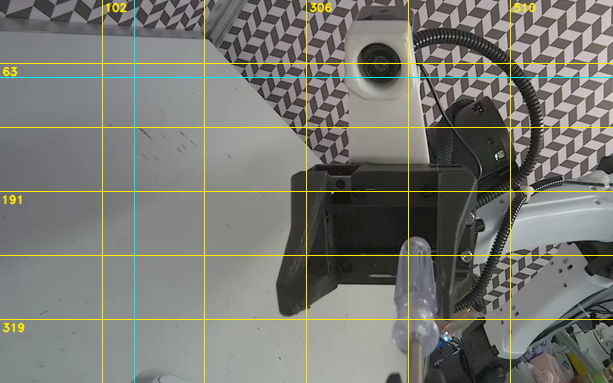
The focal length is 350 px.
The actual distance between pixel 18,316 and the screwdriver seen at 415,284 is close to 34.4 cm.
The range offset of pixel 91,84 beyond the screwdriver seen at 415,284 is 41.5 cm.
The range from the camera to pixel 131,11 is 63.6 cm.
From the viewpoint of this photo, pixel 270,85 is 81.4 cm away.
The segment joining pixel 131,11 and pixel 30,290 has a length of 44.3 cm.
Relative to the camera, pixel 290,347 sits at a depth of 45.4 cm.
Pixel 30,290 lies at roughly 35.6 cm from the camera.
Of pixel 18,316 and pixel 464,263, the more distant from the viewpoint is pixel 18,316.
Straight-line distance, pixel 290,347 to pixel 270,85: 54.0 cm.
